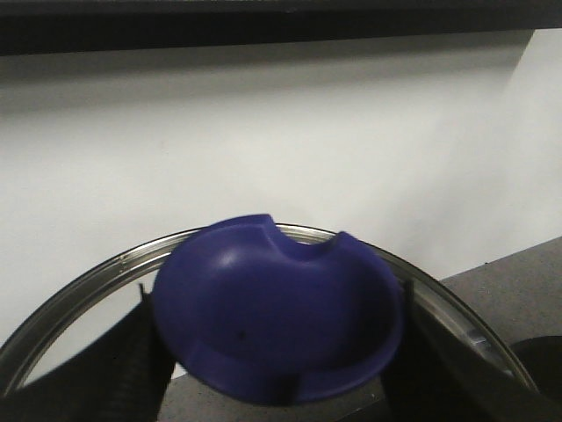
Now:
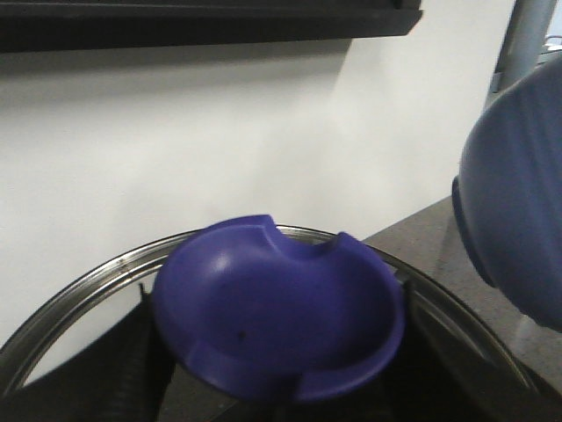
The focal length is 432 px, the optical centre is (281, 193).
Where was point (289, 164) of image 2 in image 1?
[451, 162]
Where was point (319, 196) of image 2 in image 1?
[477, 198]
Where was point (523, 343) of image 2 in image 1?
out of view
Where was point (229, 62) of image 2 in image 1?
[407, 54]
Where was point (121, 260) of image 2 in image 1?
moved
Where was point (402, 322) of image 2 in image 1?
on the gripper
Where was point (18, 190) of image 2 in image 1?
[215, 168]
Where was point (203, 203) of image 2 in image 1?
[362, 195]
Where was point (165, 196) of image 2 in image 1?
[330, 185]
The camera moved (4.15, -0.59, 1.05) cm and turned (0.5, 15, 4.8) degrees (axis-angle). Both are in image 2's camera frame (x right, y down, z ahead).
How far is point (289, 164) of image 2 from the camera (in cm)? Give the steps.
Match in image 1: (451, 162)
Lens distortion: small
With the camera's turn undone = (451, 162) rotated by (-0.5, -15, -4.8) degrees = (327, 159)
Disparity in x = 327 − 289 = 38 px
Pixels from centre = 327 − 281 = 46 px
Depth = (focal length × move right − pixels from centre × move ahead) / disparity = (432 × 4.15 − 46 × 1.05) / 38 = (1792.8 − 48.3) / 38 = 1744.5 / 38 = 45.9 cm
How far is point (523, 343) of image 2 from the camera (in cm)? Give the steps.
Match in image 1: out of view, so can't triangulate
Estimated depth ≈ 47.5 cm
